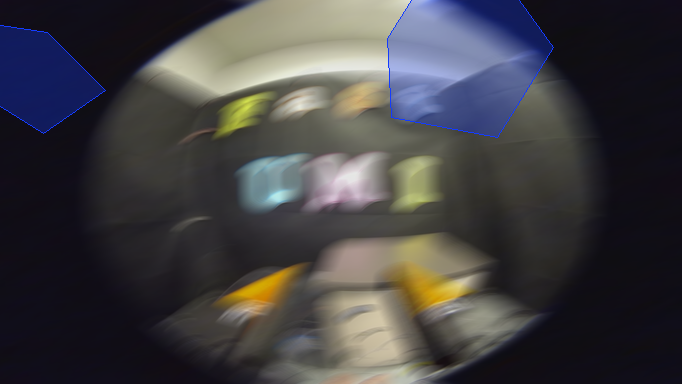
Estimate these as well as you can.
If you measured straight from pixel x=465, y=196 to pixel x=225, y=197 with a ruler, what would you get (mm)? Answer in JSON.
{"answer_mm": 1554}
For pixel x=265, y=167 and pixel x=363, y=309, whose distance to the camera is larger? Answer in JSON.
{"answer": "pixel x=265, y=167"}
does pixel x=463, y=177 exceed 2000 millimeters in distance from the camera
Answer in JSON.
{"answer": false}
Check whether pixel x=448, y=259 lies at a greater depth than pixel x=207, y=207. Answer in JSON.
{"answer": false}
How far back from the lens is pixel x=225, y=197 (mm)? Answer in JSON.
{"answer_mm": 958}
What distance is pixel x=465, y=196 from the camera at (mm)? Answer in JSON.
{"answer_mm": 928}
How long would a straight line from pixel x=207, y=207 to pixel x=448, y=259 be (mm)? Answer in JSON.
{"answer_mm": 1391}
